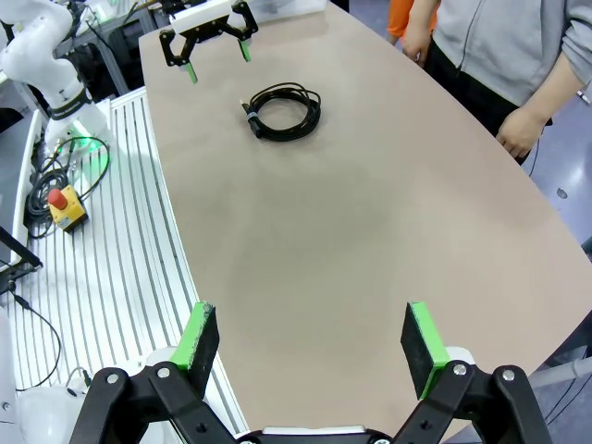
<question>Point (487, 85) and point (561, 252): which one is nearer to the camera?</question>
<answer>point (561, 252)</answer>
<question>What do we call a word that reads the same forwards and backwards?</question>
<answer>A word that reads the same in both directions is called a palindrome.</answer>
<question>point (508, 355) or the coil at pixel (281, 110) nearer to camera</question>
<answer>point (508, 355)</answer>
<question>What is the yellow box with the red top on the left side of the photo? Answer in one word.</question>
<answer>Button</answer>
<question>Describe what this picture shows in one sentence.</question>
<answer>A gripper with green-tipped fingers is held over a tan table with a coiled black cable on it, while another gripper is at the far end and a person in grey stands beside the table.</answer>
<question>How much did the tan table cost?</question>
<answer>Can't tell from the photo.</answer>
<question>Find the distance between the coil at pixel (281, 110) and point (68, 379). Give it in mm. Number only.</question>
<answer>677</answer>
<question>Can you tell me which is farther away, point (68, 379) or point (133, 38)?</question>
<answer>point (133, 38)</answer>
